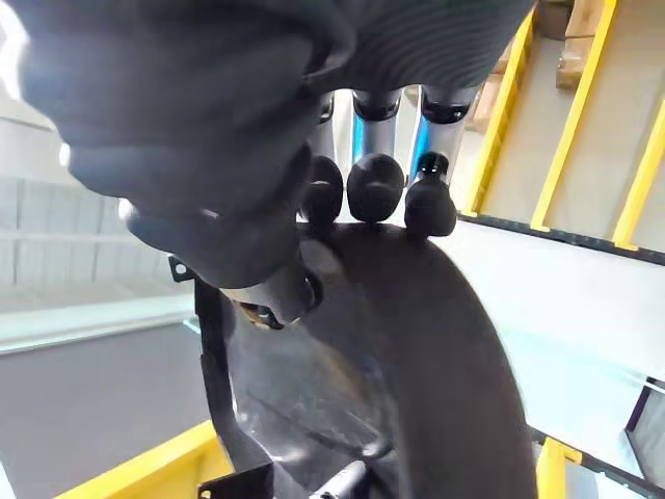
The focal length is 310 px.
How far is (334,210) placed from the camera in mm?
130

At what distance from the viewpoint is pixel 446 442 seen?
3.80 inches

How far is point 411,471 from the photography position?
9.7 centimetres

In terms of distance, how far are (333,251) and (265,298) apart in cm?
3.5

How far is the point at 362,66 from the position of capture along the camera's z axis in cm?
6.1

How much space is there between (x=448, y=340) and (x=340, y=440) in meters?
0.064

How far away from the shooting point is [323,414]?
139 mm

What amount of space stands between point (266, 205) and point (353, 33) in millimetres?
36

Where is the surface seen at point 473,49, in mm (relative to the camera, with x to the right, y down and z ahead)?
(33, -46, 69)

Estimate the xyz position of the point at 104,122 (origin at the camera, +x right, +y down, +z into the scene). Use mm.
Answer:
(-33, -21, 48)

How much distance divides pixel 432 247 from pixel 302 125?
0.089 metres

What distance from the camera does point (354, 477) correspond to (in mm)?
115

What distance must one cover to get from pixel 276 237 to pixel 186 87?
4.0 cm

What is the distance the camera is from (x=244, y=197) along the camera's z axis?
0.066 metres

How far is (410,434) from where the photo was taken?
98 millimetres

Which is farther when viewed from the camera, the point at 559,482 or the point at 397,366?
the point at 559,482

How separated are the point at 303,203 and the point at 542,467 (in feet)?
3.446

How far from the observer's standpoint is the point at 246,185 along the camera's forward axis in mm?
64

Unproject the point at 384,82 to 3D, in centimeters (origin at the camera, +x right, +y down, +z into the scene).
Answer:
(1.4, -4.0, 7.0)

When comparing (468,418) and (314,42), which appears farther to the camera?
(468,418)

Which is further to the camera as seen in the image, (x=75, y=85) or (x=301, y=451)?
(x=301, y=451)

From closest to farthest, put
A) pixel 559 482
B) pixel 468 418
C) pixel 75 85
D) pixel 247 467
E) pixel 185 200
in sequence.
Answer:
pixel 75 85, pixel 185 200, pixel 468 418, pixel 247 467, pixel 559 482

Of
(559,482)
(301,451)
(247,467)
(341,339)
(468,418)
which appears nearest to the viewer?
(468,418)
